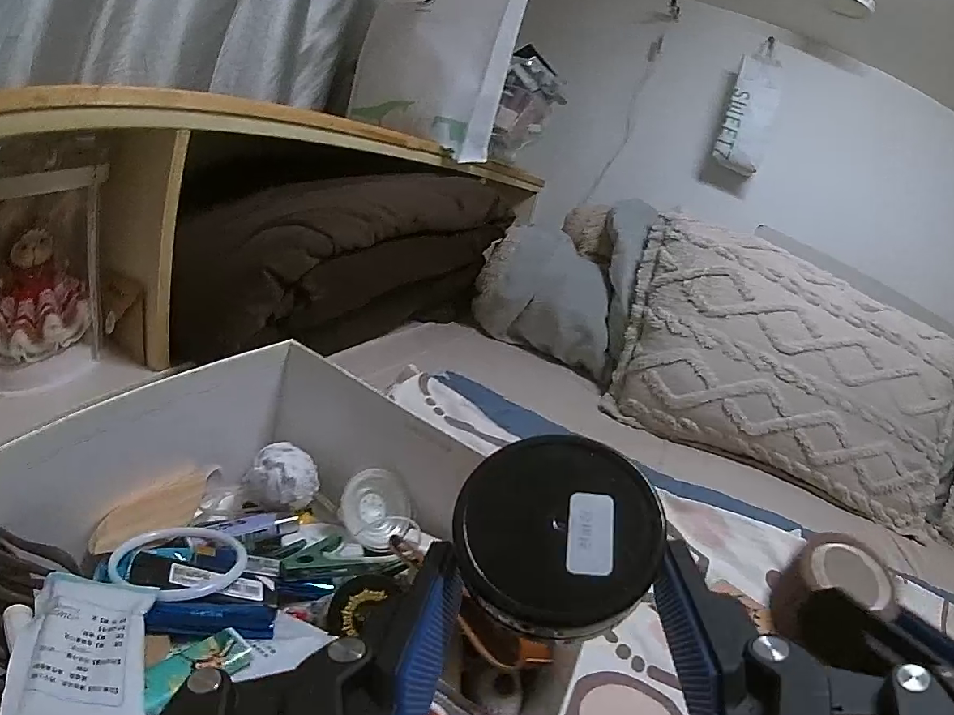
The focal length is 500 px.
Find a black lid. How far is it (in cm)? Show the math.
Position in the image: (511, 509)
Opposite edges: (457, 500), (659, 564)
Size in pixels = sqrt((659 - 457)^2 + (564 - 500)^2) = 212 px
Physical size: about 4.7 cm
Depth = focal length * physical size / size in pixels = 500 * 4.7 / 212 = 11.1 cm
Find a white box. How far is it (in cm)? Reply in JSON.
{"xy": [276, 378], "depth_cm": 31.4}
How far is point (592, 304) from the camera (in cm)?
85.4
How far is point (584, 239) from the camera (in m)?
0.924
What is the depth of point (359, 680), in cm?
7.3
